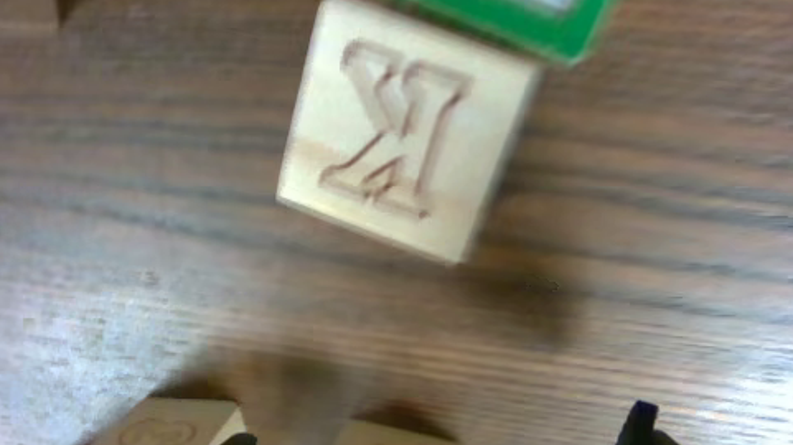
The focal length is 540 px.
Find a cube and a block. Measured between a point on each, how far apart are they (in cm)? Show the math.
Cube: pixel (172, 430), depth ≈ 13.0 cm
Block: pixel (412, 98), depth ≈ 7.4 cm
Difference in the image plane ≈ 8.6 cm
Depth difference = 13.0 - 7.4 = 5.6 cm
Distance = √(difference in the image plane² + depth difference²) = √(8.6² + 5.6²) = 10.3 cm
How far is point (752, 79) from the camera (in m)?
0.092
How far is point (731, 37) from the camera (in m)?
0.090
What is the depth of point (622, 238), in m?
0.106
